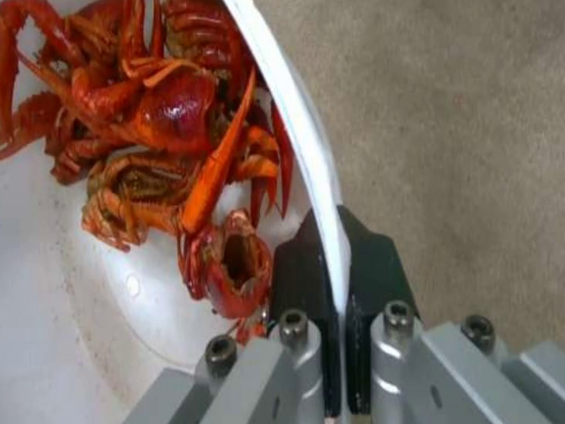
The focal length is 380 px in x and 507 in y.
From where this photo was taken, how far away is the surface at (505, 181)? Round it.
~62 cm
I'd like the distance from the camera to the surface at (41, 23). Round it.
~17 cm
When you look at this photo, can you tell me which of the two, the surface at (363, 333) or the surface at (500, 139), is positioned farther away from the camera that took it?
The surface at (500, 139)
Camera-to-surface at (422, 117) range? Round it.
~67 cm
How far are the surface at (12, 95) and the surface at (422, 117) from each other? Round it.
~62 cm
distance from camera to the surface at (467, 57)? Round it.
~62 cm
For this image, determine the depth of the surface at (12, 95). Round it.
~19 cm
